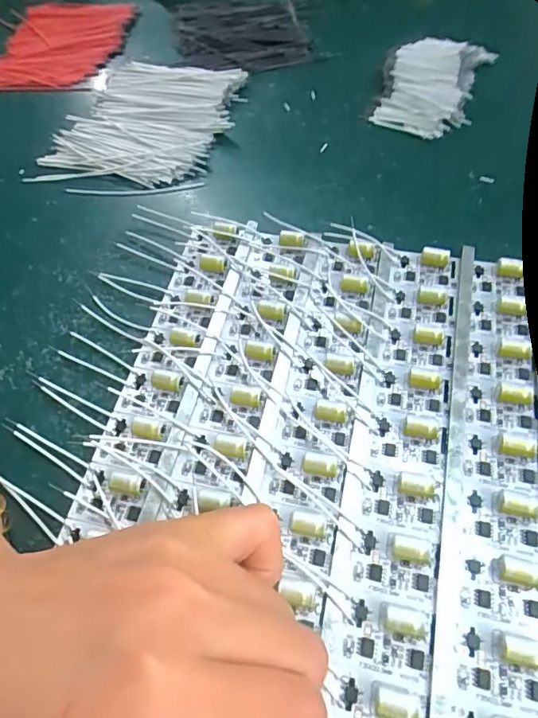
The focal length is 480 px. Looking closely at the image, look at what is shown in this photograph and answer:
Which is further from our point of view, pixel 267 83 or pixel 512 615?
pixel 267 83

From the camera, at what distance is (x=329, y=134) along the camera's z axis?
29.4 centimetres

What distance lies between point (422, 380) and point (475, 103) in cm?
21.5

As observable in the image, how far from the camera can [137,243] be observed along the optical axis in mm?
256

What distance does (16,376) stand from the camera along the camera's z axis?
0.710 feet

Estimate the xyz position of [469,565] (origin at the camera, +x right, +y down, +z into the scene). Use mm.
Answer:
(69, 71, 164)

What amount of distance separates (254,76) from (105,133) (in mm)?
113

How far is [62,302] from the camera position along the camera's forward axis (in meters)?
0.236

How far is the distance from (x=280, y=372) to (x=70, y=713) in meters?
0.137

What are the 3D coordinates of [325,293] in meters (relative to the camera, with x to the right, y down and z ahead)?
(0.027, -0.031, 0.229)

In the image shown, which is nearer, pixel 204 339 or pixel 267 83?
pixel 204 339

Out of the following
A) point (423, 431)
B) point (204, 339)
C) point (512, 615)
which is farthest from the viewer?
point (204, 339)

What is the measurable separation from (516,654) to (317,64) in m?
0.359

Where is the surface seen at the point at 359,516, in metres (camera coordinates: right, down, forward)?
(0.033, 0.057, 0.174)

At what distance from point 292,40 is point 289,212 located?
0.580ft

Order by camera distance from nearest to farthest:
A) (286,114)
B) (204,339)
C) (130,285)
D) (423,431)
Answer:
1. (423,431)
2. (204,339)
3. (130,285)
4. (286,114)

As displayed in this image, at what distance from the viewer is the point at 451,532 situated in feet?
0.556

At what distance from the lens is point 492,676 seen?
0.147 meters

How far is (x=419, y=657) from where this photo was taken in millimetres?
151

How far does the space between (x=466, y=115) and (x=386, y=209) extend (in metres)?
0.099

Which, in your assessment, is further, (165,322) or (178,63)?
(178,63)

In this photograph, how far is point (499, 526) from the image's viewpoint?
0.170 metres

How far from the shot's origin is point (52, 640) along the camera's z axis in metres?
0.109
